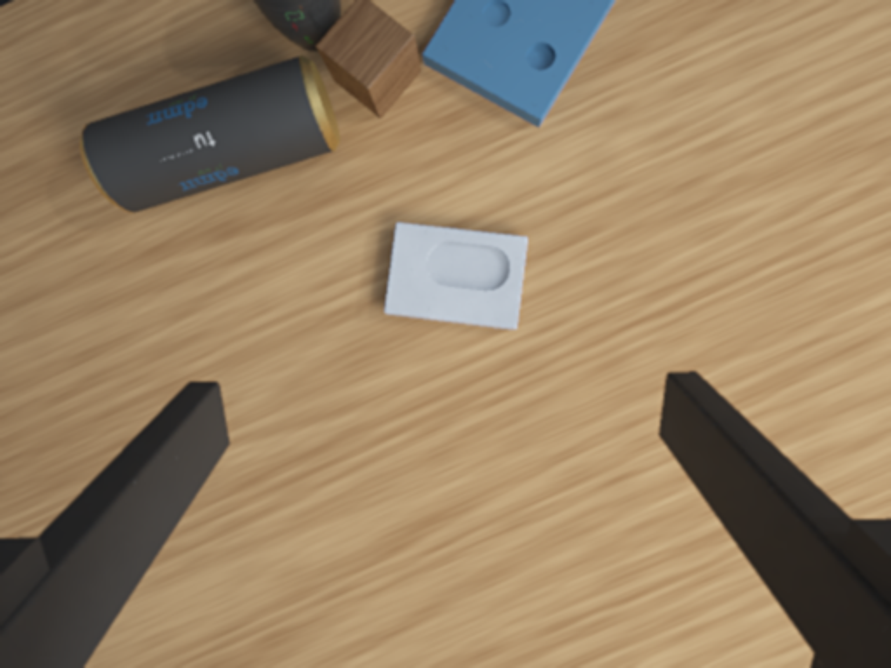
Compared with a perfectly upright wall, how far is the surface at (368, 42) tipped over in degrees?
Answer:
90
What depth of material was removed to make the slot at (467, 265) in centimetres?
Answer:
0.4
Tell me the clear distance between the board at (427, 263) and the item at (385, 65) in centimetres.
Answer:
6.9
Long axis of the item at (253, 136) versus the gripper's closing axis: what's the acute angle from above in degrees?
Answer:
15
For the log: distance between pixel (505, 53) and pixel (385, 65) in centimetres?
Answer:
7.5
